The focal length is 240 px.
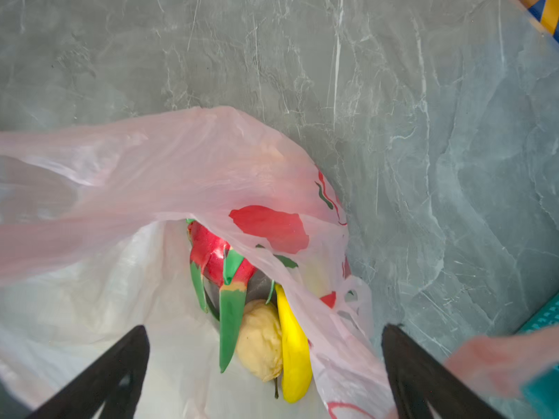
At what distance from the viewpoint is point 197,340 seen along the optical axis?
1.049 feet

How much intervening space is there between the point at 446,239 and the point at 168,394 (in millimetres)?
432

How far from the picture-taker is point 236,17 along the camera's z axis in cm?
33.6

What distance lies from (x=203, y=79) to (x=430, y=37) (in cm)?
33.9

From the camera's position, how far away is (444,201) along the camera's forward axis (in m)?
0.348

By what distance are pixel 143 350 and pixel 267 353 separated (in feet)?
0.671

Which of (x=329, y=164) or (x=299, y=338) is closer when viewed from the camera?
(x=299, y=338)

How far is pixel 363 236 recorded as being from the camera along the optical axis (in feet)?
1.111

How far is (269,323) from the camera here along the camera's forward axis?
27.3 cm

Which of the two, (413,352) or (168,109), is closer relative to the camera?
(413,352)

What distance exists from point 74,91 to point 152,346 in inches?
14.06

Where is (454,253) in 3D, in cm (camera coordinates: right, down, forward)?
(24.3, 5.7, 34.7)

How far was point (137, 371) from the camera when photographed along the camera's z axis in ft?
0.278

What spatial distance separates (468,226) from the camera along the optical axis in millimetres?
349

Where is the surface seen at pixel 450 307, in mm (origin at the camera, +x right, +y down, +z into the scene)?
(234, 125, 344)

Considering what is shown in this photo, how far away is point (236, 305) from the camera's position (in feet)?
0.838

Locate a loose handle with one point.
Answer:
(517, 359)
